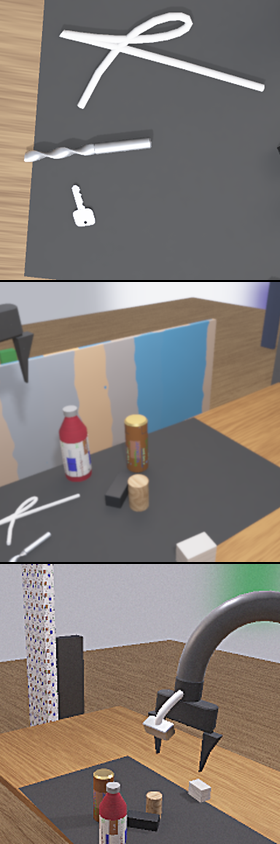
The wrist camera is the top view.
camera-to-key at (81, 210) distance - 16.6 inches
depth at pixel (154, 109) - 14.8 inches
the key at (81, 210) / pixel (196, 121) distance - 6.0 inches
pixel (66, 187) range from camera - 16.3 inches
lens-to-pixel (134, 210) distance - 16.7 inches
camera range to pixel (176, 5) - 13.2 inches
pixel (270, 71) distance to camera - 14.1 inches
